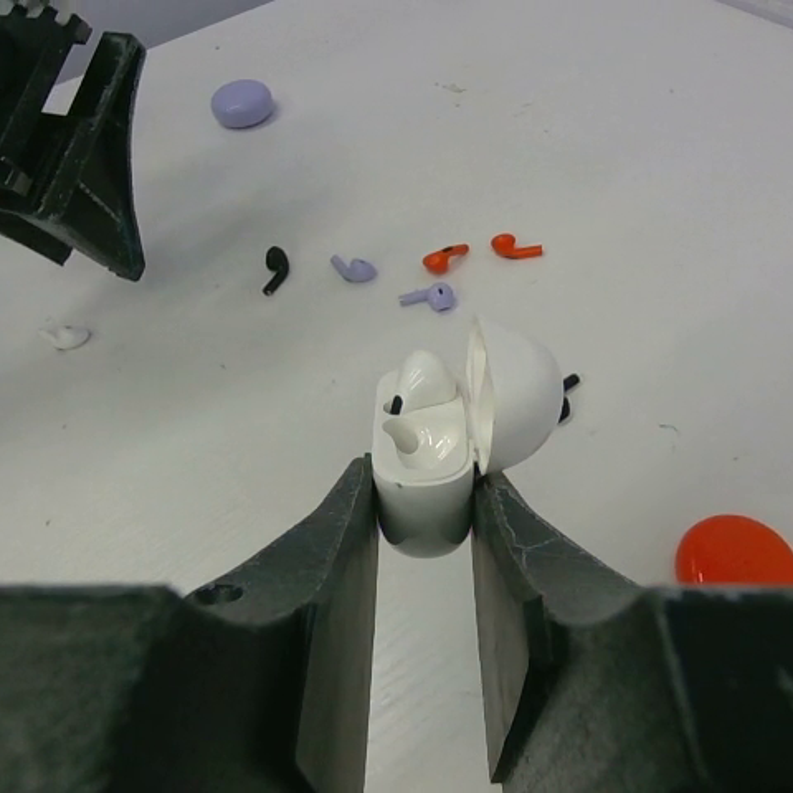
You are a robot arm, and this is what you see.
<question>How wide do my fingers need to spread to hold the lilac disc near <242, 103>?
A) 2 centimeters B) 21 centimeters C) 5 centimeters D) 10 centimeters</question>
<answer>C</answer>
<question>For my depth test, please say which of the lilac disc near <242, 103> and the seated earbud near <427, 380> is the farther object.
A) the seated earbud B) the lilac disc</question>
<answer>B</answer>
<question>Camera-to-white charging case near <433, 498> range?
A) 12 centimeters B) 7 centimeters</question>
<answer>A</answer>
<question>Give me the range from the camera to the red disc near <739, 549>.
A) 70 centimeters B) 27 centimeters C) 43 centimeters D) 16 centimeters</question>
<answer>B</answer>
